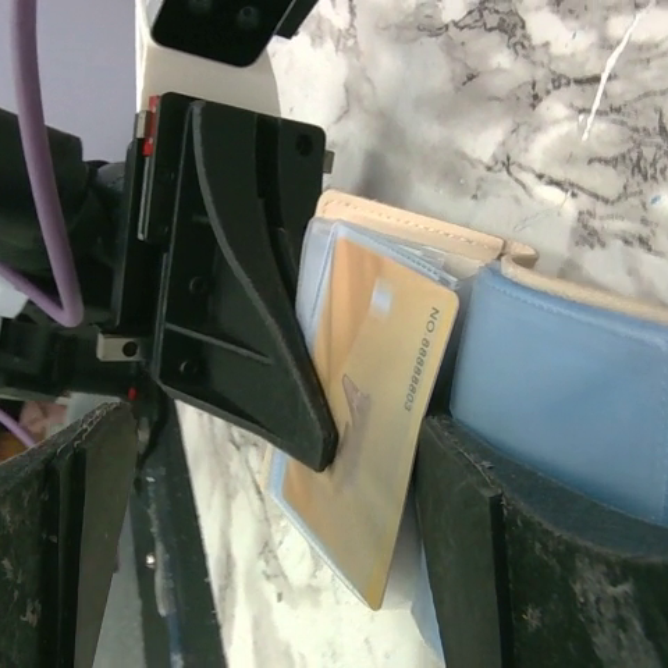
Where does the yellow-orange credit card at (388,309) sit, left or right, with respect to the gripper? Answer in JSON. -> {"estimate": "right"}
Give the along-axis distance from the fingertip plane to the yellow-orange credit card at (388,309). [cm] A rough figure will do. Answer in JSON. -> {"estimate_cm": 2}
